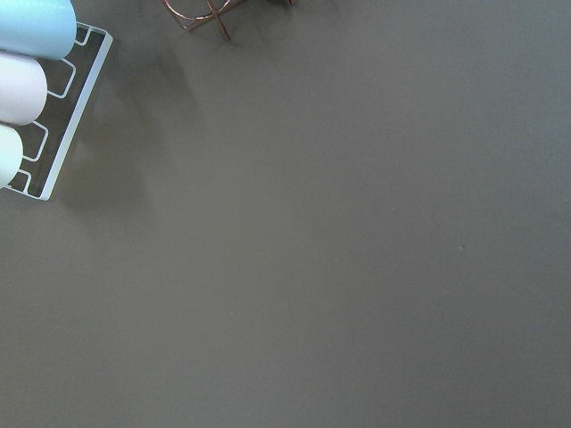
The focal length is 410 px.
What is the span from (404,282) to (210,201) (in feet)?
0.780

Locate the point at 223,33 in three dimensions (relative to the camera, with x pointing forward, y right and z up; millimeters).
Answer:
(510, -77, 225)

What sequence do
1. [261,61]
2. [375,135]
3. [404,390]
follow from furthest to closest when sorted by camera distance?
[261,61], [375,135], [404,390]

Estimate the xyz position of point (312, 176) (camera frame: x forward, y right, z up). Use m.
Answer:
(0.474, 0.031, 0.045)

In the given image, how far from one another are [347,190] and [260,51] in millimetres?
201

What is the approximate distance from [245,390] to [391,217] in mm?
249

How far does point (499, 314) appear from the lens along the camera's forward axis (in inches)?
16.80

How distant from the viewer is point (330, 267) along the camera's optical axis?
45.8 cm

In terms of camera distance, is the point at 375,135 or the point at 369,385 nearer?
the point at 369,385

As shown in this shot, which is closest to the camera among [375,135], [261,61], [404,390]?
[404,390]

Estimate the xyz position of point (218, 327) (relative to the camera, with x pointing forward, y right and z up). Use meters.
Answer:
(0.468, -0.076, -0.126)

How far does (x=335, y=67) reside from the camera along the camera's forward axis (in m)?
0.486

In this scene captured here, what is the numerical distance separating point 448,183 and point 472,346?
0.172 metres

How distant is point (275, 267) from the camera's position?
467 millimetres

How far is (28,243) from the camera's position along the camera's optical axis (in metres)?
0.516

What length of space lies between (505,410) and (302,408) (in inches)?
8.05

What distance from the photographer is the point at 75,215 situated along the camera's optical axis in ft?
1.679

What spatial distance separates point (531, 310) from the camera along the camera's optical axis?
42.2 centimetres

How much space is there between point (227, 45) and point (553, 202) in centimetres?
41.1

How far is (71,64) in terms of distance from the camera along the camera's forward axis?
1.712ft

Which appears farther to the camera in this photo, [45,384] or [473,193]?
[45,384]

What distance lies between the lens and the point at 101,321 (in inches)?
19.27

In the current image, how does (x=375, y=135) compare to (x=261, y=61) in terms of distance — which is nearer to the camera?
(x=375, y=135)
